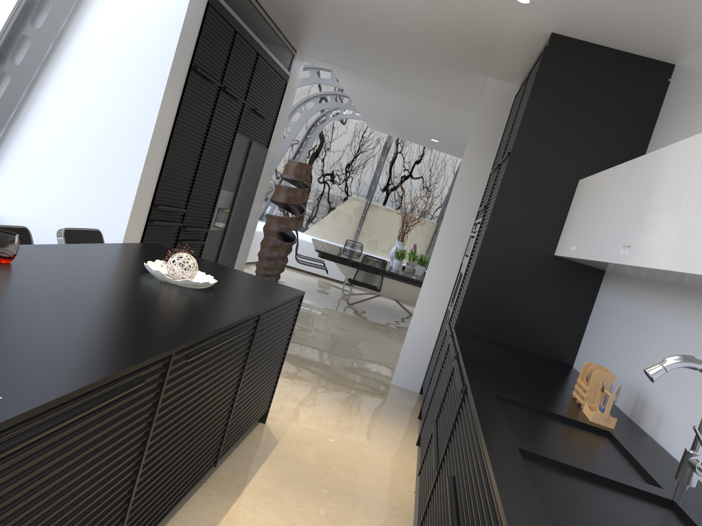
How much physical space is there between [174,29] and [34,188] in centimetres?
153

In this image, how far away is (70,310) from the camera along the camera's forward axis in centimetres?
185

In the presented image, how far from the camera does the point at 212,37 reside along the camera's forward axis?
4.64 metres

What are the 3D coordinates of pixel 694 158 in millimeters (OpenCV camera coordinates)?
(1227, -373, 2170)

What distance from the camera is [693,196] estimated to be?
2.08m

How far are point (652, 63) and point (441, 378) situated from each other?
243 centimetres

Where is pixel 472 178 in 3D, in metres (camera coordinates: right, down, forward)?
(1.09, -0.76, 5.44)

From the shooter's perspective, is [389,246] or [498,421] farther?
[389,246]

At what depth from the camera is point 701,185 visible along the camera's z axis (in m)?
2.04

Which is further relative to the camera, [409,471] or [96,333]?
[409,471]

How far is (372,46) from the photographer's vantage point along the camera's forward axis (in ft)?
18.2

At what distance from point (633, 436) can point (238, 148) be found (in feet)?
14.5

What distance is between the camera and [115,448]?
1610 mm

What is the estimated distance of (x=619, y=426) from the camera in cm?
260

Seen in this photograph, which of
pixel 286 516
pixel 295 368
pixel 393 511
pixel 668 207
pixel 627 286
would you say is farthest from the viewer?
pixel 295 368

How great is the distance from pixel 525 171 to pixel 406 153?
26.4ft

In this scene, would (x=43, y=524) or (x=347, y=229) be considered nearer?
(x=43, y=524)

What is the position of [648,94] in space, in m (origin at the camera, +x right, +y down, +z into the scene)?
(1.90, -1.08, 3.90)

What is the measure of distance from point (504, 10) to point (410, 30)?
1.08 m

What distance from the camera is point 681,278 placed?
7.57 ft

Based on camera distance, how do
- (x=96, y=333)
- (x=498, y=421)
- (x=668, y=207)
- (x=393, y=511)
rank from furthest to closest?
(x=393, y=511), (x=668, y=207), (x=498, y=421), (x=96, y=333)

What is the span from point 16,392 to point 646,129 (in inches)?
153

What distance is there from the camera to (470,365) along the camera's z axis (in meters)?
2.95
